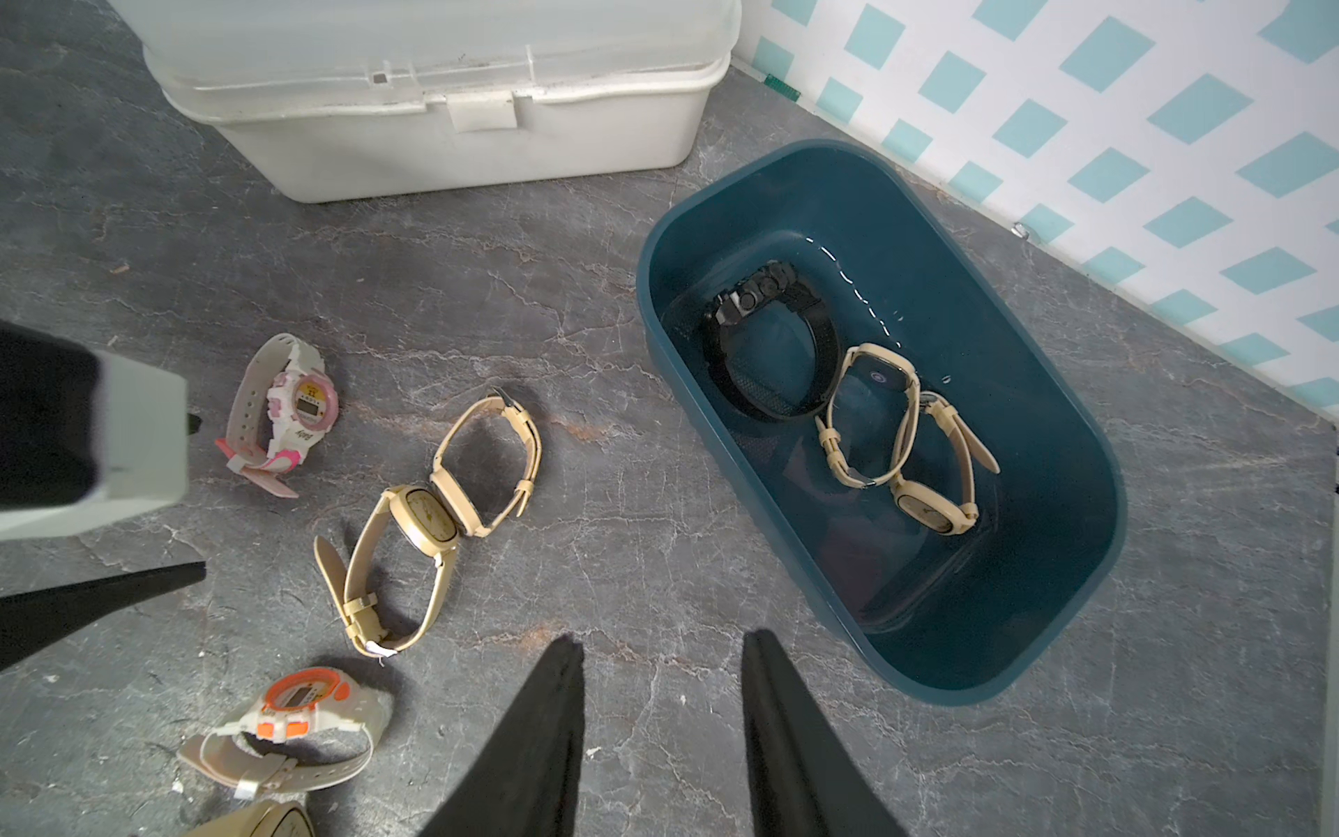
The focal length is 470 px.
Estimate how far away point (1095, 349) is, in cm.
32.5
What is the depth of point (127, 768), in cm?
19.9
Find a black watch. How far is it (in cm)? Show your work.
Position in the image: (774, 283)
Opposite edges: (733, 288), (814, 412)
Apparent size = sqrt((814 - 733)**2 + (412 - 288)**2) = 148 px
True size ~ 8.2 cm
Distance from the camera = focal length * true size / apparent size = 470 * 8.2 / 148 = 26.0 cm
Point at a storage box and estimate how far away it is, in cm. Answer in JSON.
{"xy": [365, 100], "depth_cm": 21.5}
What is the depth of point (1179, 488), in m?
0.305
